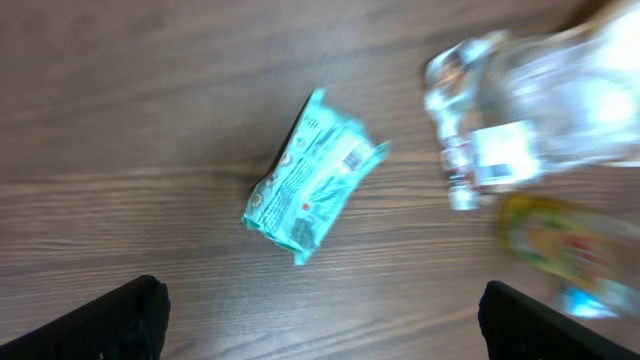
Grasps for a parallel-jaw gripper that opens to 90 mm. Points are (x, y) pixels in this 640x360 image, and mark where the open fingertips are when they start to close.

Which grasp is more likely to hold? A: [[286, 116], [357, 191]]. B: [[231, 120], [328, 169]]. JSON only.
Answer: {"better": "A", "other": "finger_hits_object"}

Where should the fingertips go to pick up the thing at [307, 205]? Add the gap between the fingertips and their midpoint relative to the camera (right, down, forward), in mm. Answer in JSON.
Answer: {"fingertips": [[269, 147], [351, 207]], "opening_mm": 89, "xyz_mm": [-8, -2, 278]}

